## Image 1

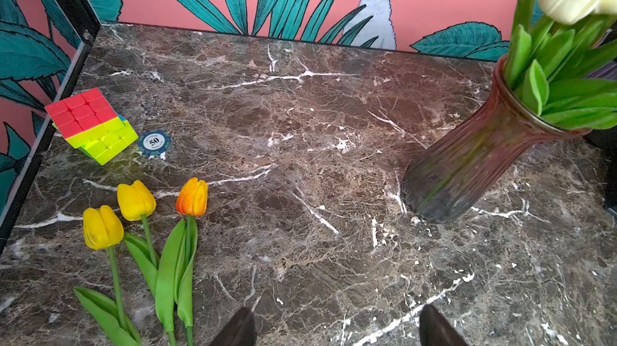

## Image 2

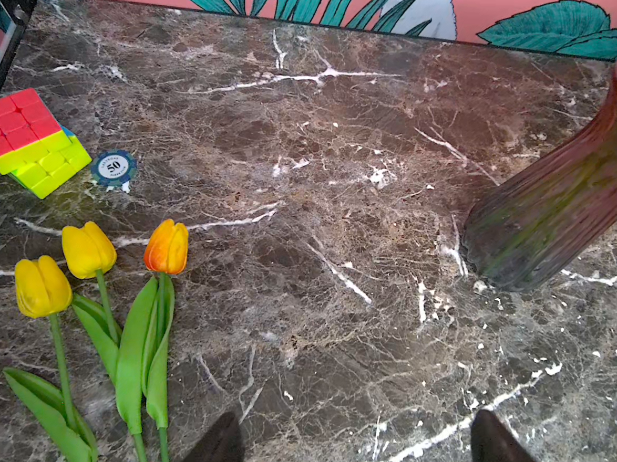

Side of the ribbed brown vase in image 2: right.
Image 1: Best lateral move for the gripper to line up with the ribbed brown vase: right.
